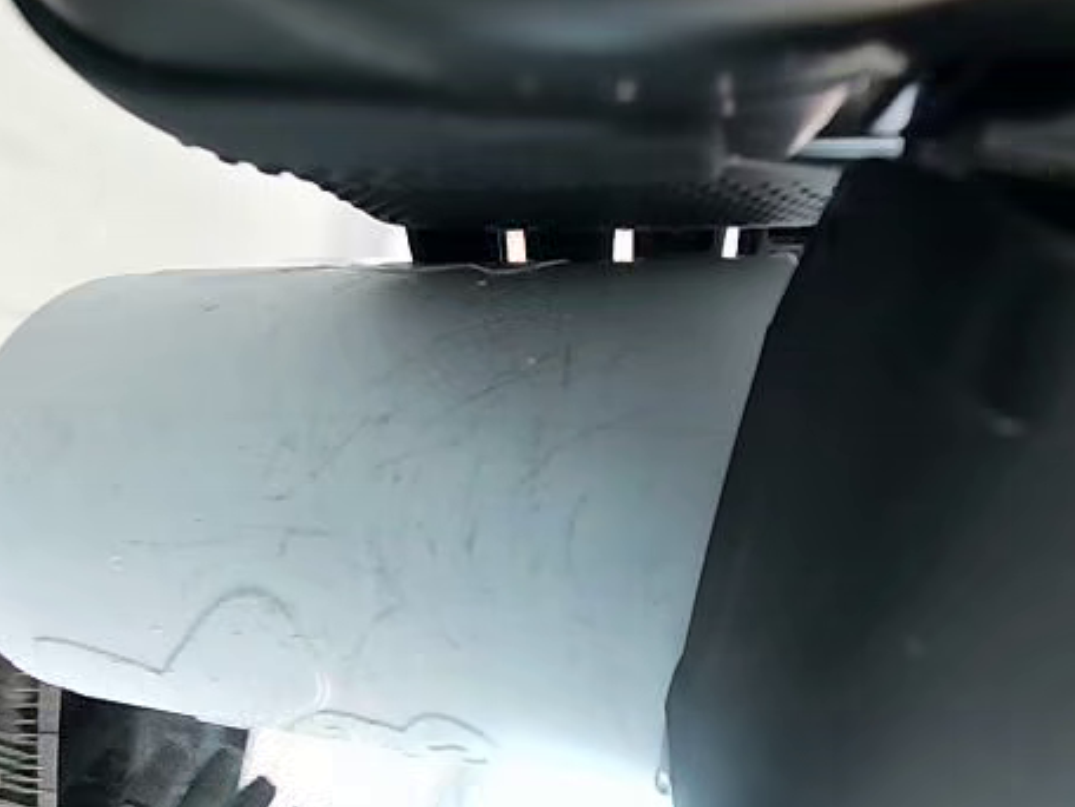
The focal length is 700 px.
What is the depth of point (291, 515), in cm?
7.9
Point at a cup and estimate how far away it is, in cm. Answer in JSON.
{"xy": [373, 489], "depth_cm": 7.6}
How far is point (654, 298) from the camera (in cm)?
7.7
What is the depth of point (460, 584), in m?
0.073
